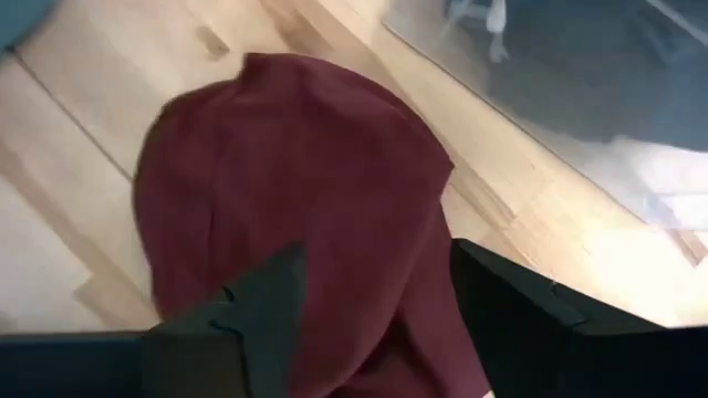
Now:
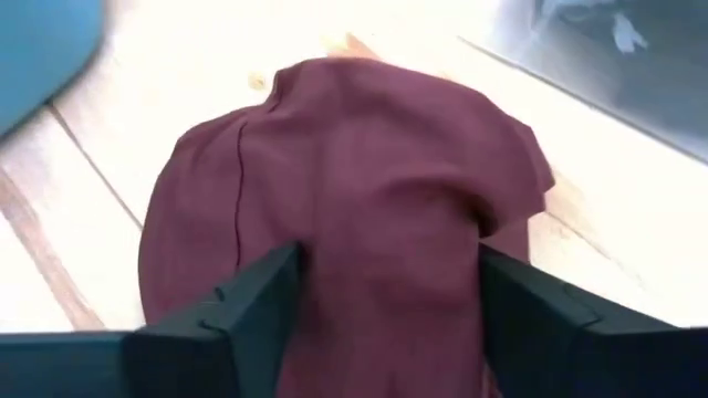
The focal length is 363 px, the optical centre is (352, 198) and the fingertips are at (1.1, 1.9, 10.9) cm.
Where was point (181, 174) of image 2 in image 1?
[169, 139]
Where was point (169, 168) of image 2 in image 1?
[158, 131]
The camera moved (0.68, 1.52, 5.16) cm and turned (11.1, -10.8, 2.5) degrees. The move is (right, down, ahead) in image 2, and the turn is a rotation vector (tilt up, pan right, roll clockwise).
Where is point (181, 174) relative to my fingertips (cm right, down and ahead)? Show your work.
In image 1: (169, 139)
Lens distortion: small
Without the rotation = (169, 139) rotated by (-11.1, 10.8, -2.5) degrees = (249, 218)
Disparity in x = 249 - 181 = 68 px
Pixels from centre = 249 - 352 = -103 px
Depth = (focal length * move right - pixels from centre * move ahead) / disparity = (363 * 0.68 - (-103) * 5.16) / 68 = (246.84 - (-531.48)) / 68 = 778.32 / 68 = 11.4 cm
Right of the camera = (x - centre x) * depth / focal length = (181 - 352) * 11.4 / 363 = -5.4 cm
Down from the camera = (y - centre y) * depth / focal length = (174 - 198) * 11.4 / 363 = -0.8 cm
Offset = (right, down, depth) - fingertips = (-5.4, -0.8, 11.4) - (1.1, 1.9, 10.9) = (-6.5, -2.7, 0.5) cm
Between the fingers? no
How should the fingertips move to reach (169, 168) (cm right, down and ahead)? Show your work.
In image 1: (158, 131)
Lens distortion: small
Without the rotation = (158, 131) rotated by (-11.1, 10.8, -2.5) degrees = (240, 211)
Disparity in x = 240 - 169 = 71 px
Pixels from centre = 240 - 352 = -112 px
Depth = (focal length * move right - pixels from centre * move ahead) / disparity = (363 * 0.68 - (-112) * 5.16) / 71 = (246.84 - (-577.92)) / 71 = 824.76 / 71 = 11.6 cm
Right of the camera = (x - centre x) * depth / focal length = (169 - 352) * 11.6 / 363 = -5.8 cm
Down from the camera = (y - centre y) * depth / focal length = (168 - 198) * 11.6 / 363 = -1.0 cm
Offset = (right, down, depth) - fingertips = (-5.8, -1.0, 11.6) - (1.1, 1.9, 10.9) = (-6.9, -2.9, 0.7) cm
Between the fingers? no
